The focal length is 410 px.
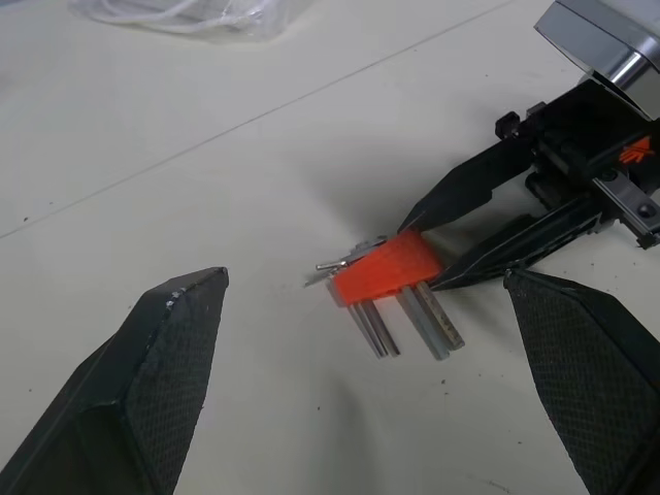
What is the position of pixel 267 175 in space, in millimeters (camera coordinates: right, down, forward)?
(-38, -43, 242)

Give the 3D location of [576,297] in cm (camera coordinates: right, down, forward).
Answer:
(4.5, 0.9, 7.5)

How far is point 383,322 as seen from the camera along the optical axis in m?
0.18

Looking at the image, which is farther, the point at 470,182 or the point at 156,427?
the point at 470,182

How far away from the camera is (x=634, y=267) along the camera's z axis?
0.603 feet

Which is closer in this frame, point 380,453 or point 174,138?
point 380,453

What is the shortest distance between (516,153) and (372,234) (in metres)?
0.08

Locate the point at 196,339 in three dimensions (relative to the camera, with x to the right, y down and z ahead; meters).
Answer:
(-0.026, 0.018, 0.079)

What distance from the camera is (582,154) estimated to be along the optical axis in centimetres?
15.6

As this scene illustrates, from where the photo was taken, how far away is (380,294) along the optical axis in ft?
0.61

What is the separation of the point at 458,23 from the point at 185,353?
38.7 cm

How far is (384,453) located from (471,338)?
0.06 metres

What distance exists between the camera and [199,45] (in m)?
0.36

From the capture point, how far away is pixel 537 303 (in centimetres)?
8.7

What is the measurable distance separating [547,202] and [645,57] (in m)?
0.09

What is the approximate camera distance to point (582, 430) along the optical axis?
7.2 cm

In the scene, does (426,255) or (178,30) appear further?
(178,30)

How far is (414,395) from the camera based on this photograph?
15.7cm

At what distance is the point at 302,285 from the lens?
0.632 feet

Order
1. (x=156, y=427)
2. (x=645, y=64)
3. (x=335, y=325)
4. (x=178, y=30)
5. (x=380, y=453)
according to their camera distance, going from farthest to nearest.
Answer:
1. (x=178, y=30)
2. (x=335, y=325)
3. (x=380, y=453)
4. (x=645, y=64)
5. (x=156, y=427)

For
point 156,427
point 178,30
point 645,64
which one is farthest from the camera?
point 178,30

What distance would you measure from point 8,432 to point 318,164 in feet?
0.63

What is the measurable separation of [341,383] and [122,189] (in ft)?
0.58
